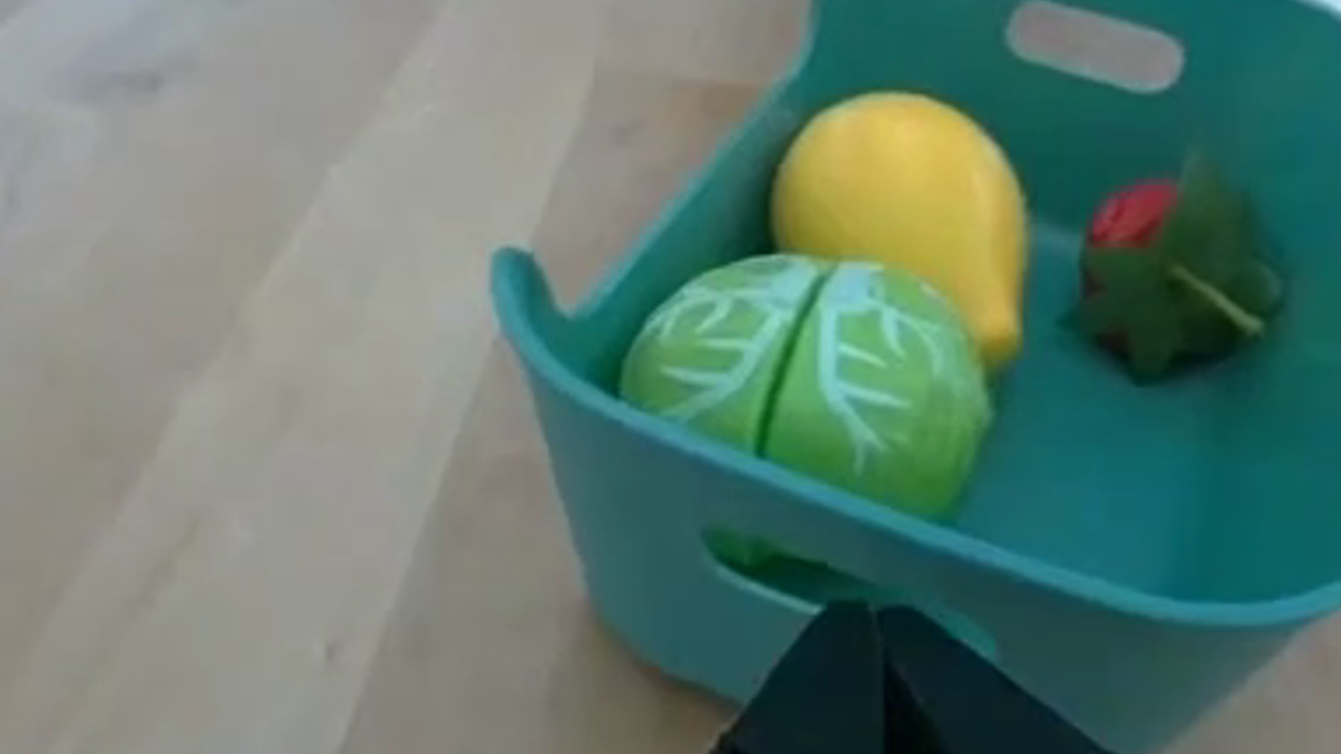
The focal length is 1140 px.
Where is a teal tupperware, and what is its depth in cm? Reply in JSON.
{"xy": [1185, 511], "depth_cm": 18.9}
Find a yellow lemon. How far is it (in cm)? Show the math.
Location: (899, 183)
Edge pixels: (798, 139), (1020, 265)
Span in the image = sqrt((1020 - 798)**2 + (265 - 139)**2) = 255 px
Actual span ~ 4.3 cm
Depth = focal length * actual span / span in the image = 1140 * 4.3 / 255 = 19.2 cm
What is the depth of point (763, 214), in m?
0.200
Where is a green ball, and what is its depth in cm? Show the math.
Location: (808, 357)
Edge pixels: (665, 303), (986, 422)
Span in the image = sqrt((986 - 665)**2 + (422 - 303)**2) = 342 px
Actual span ~ 4.9 cm
Depth = focal length * actual span / span in the image = 1140 * 4.9 / 342 = 16.3 cm
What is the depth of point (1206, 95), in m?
0.208
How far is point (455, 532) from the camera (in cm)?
17.5
